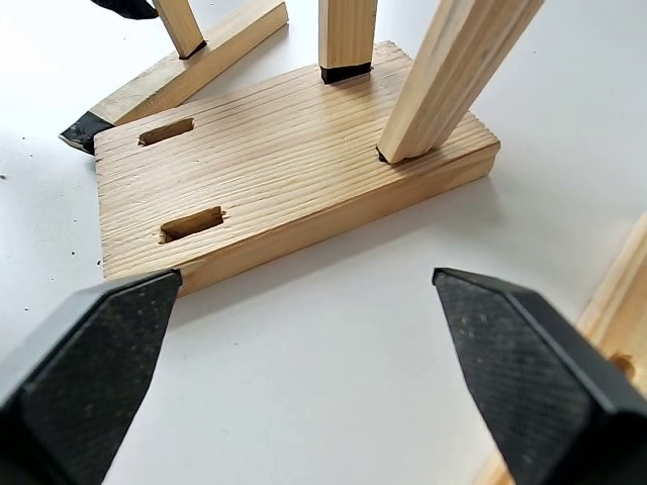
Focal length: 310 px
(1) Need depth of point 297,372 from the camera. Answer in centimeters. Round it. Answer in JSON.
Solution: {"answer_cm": 15}
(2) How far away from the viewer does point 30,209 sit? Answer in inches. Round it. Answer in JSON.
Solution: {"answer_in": 9}
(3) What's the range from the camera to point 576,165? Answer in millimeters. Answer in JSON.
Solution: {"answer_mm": 192}
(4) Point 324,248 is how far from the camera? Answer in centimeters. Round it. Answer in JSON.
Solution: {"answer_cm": 18}
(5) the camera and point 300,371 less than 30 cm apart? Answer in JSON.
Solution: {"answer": true}
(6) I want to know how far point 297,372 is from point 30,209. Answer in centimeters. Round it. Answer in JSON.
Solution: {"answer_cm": 23}
